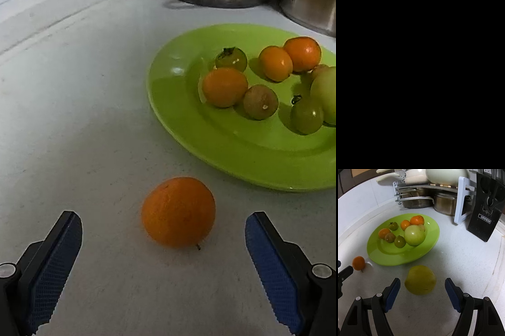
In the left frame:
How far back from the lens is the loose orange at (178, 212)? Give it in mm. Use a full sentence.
The range from the camera to the loose orange at (178, 212) is 136 millimeters.
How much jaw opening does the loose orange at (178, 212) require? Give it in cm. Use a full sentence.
In reality, the loose orange at (178, 212) is 4 centimeters wide.
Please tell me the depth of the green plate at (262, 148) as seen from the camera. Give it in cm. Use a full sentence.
The green plate at (262, 148) sits 19 centimeters from the camera.
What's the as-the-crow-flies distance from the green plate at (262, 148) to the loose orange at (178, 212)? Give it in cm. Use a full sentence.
A string stretched from the green plate at (262, 148) to the loose orange at (178, 212) would measure 9 centimeters.
